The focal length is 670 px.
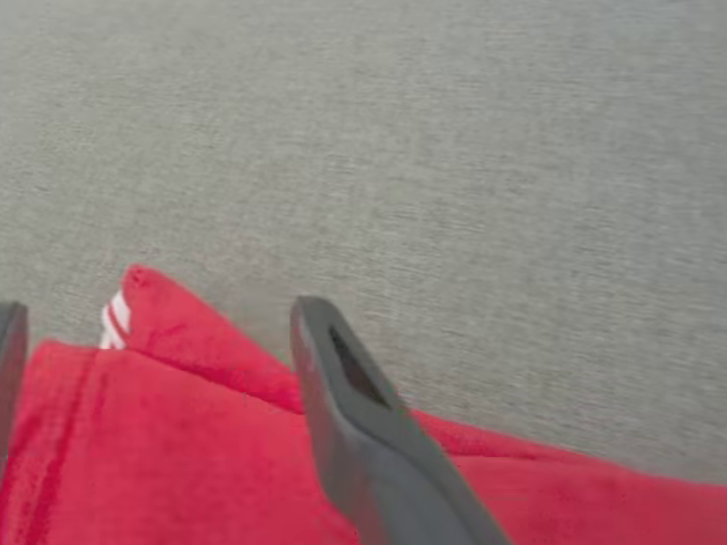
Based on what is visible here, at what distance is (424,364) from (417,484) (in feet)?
0.42

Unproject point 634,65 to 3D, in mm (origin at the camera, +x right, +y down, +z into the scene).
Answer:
(97, -77, 283)

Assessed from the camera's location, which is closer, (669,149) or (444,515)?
(444,515)

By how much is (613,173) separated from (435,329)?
84 millimetres

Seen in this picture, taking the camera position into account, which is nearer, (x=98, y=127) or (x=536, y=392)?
(x=536, y=392)

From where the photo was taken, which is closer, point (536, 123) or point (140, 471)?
point (140, 471)

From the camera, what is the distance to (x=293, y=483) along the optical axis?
0.491 ft

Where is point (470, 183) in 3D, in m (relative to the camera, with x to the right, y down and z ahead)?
(0.035, -0.031, 0.247)

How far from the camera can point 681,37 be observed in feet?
0.96

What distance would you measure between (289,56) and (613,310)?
175mm

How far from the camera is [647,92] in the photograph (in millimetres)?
271

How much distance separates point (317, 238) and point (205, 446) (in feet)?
0.33

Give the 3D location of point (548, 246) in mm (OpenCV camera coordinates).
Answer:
(55, -8, 229)

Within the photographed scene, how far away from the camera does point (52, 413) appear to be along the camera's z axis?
160 mm

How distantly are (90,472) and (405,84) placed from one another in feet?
0.65

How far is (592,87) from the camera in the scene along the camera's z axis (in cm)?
27.5

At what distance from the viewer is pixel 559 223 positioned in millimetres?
234

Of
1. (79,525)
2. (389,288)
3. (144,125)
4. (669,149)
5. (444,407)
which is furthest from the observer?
(144,125)

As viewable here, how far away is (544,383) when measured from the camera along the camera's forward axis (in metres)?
0.20

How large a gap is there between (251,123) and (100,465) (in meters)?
0.17

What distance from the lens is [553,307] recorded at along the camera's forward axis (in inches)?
8.49

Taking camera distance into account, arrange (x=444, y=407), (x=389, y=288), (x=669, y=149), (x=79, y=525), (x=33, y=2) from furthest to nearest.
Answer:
1. (x=33, y=2)
2. (x=669, y=149)
3. (x=389, y=288)
4. (x=444, y=407)
5. (x=79, y=525)

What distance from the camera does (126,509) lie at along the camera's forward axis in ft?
0.48
